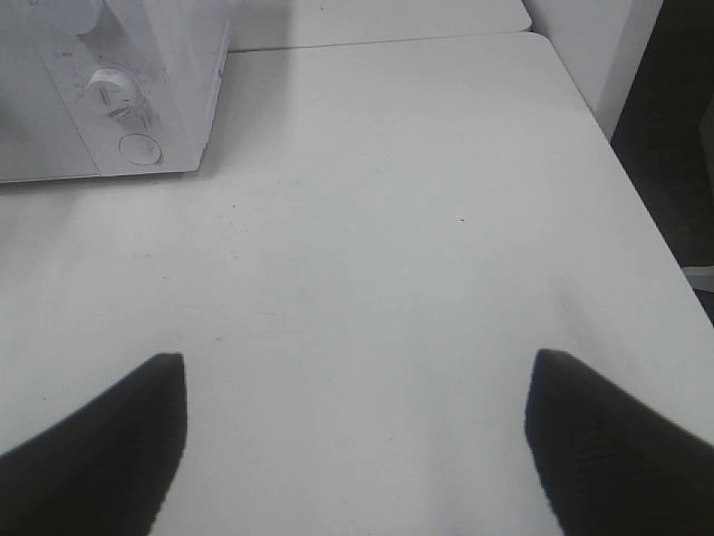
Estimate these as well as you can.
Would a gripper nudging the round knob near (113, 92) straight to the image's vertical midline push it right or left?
right
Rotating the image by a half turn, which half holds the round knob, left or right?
right
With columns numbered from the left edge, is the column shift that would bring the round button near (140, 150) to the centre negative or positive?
positive
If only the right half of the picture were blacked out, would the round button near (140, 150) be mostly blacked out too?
no
